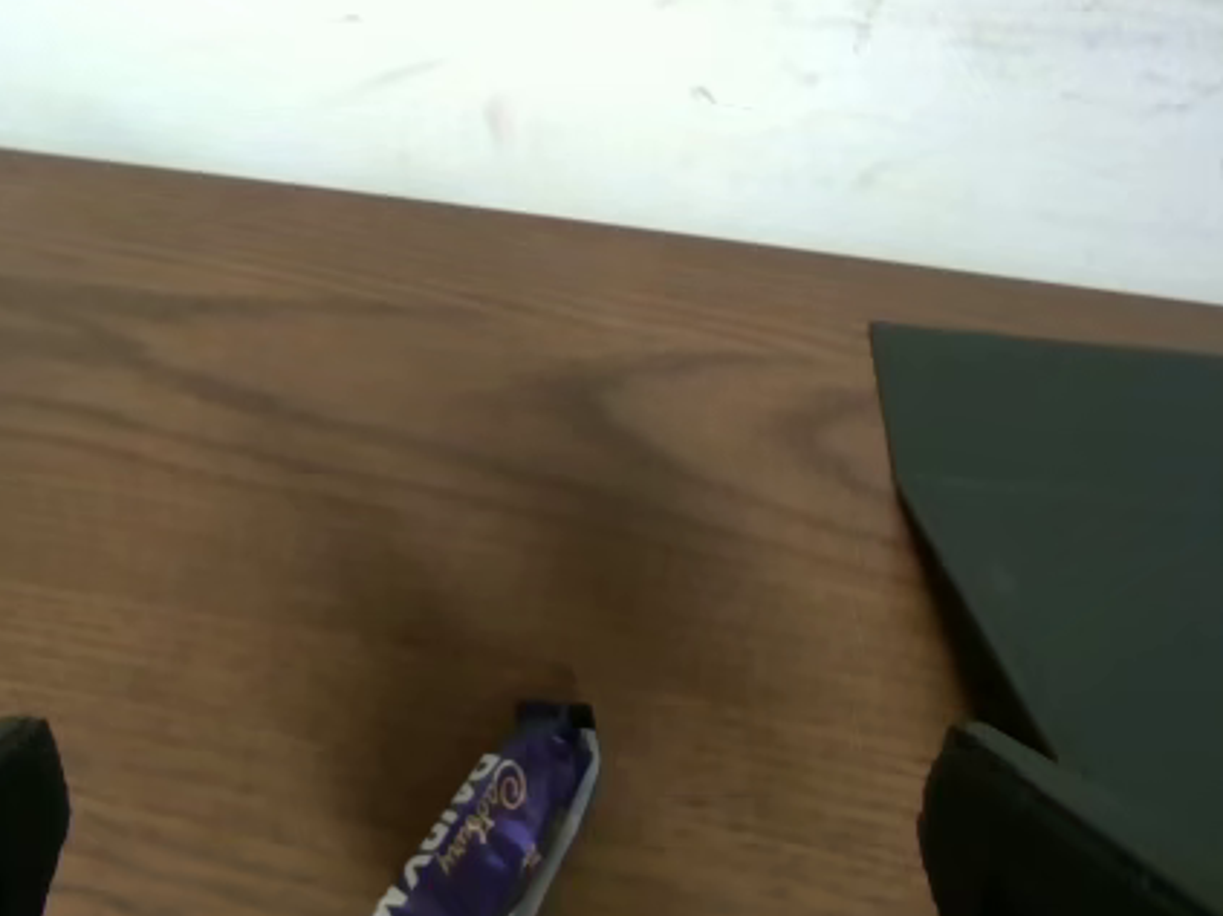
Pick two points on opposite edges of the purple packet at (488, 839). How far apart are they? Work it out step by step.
Physical span: about 3.3 cm
Opposite edges: (441, 816), (552, 872)
Apparent span = sqrt((552 - 441)^2 + (872 - 816)^2) = 124 px
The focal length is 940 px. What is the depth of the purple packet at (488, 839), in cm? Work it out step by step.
Depth = focal length * physical span / apparent span = 940 * 3.3 / 124 = 25.0 cm
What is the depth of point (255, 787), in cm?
27.4
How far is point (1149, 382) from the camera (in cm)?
37.0
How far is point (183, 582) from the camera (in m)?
0.311
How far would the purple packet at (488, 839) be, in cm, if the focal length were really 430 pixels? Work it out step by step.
Depth = focal length * physical span / apparent span = 430 * 3.3 / 124 = 11.4 cm
